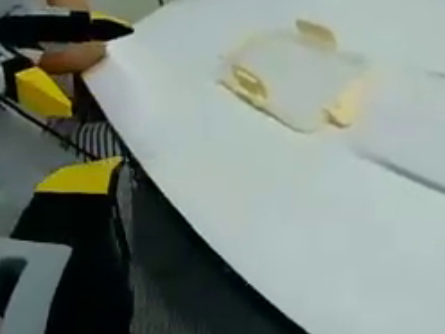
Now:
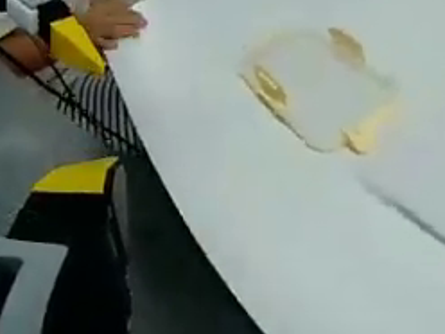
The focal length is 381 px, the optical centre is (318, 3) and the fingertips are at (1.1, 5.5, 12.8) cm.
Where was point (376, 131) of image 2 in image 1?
[355, 102]
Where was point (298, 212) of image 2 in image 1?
[293, 189]
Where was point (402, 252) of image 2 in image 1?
[400, 206]
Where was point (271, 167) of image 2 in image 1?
[261, 154]
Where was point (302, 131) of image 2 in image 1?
[284, 117]
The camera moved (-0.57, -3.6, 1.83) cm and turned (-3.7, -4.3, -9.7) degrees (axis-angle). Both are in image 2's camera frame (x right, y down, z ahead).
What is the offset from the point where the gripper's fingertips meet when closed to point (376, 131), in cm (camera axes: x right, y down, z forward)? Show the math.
In image 1: (355, 102)
Lens distortion: small
Corrected for the turn = (355, 102) rotated by (3.7, 4.3, 9.7) degrees = (368, 84)
Shift in y = 84 − 131 = -47 px
Pixels from centre = 84 − 3 = 81 px
Depth = (focal length × move down − pixels from centre × move ahead) / shift = (381 × (-3.6) − 81 × 1.83) / (-47) = (-1371.6 − 148.23) / (-47) = -1519.83 / (-47) = 32.3 cm
Right of the camera ≈ 5.1 cm
Down from the camera ≈ 11.4 cm
Offset = (right, down, depth) − fingertips = (5.1, 11.4, 32.3) − (1.1, 5.5, 12.8) = (4.0, 5.9, 19.5) cm
Between the fingers? no
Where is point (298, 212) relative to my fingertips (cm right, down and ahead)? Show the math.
In image 1: (293, 189)
Lens distortion: too large to triangulate
Depth ≈ 25.2 cm
Right of the camera ≈ -1.5 cm
Down from the camera ≈ 15.6 cm
Offset = (right, down, depth) − fingertips = (-1.5, 15.6, 25.2) − (1.1, 5.5, 12.8) = (-2.6, 10.1, 12.4) cm
Between the fingers? no
